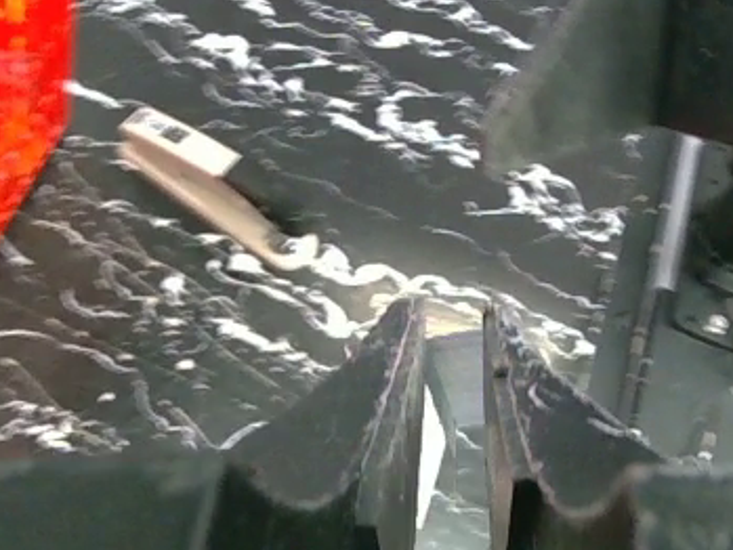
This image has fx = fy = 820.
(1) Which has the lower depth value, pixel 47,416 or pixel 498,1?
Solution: Pixel 47,416 is in front.
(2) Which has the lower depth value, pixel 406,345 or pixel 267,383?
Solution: Pixel 406,345 is in front.
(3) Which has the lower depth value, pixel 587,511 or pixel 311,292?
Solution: Pixel 587,511 is in front.
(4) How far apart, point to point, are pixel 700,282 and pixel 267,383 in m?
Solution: That's roughly 0.349 m.
